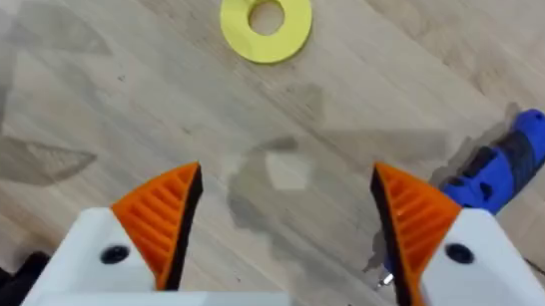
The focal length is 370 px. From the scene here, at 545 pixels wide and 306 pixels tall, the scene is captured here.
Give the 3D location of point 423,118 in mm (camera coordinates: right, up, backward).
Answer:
(154, 36, -368)

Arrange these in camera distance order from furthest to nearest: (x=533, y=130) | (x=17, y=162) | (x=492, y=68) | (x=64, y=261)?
(x=17, y=162) > (x=492, y=68) > (x=533, y=130) > (x=64, y=261)

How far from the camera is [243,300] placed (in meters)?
0.118

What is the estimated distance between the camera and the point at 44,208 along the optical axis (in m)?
0.391

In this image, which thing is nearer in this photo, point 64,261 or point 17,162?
point 64,261

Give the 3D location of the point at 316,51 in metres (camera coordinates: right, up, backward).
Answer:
(0.045, 0.103, -0.366)

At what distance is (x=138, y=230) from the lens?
0.537ft

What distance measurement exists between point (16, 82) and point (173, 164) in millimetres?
184

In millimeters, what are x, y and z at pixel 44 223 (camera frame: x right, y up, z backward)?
(-243, -76, -393)

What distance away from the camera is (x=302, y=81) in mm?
370

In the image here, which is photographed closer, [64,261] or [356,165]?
[64,261]

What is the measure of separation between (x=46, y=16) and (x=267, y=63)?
0.232 metres

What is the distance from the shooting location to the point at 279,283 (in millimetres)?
388

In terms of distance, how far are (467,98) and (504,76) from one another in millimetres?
42

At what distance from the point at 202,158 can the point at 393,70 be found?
8.48 inches

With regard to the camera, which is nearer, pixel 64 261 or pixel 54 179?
pixel 64 261

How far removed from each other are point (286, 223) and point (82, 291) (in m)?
0.269

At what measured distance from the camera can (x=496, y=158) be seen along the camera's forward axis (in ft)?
1.101

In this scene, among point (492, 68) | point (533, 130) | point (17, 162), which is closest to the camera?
point (533, 130)

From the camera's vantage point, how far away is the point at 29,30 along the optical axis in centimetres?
37.6

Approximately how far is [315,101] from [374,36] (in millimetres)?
87

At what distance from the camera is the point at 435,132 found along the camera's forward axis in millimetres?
369

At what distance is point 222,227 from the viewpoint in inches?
15.18
